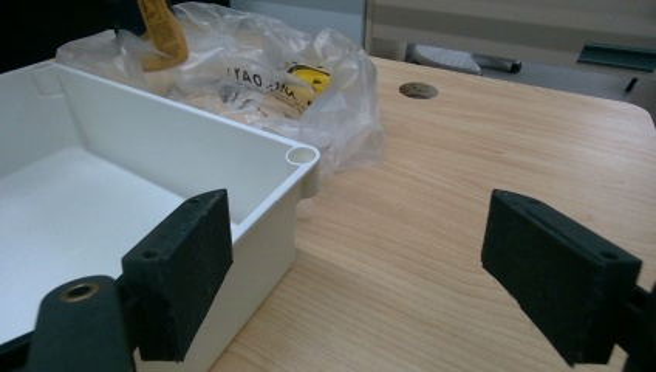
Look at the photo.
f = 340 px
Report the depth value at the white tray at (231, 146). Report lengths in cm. 22.0
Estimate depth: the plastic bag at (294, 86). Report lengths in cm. 36.2
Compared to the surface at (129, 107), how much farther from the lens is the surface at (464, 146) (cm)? 7.7
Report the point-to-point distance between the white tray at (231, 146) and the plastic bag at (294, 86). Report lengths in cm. 16.7
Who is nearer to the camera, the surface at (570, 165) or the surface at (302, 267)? surface at (302, 267)
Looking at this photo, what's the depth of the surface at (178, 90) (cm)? 39.2
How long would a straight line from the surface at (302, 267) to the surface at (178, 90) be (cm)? 28.0
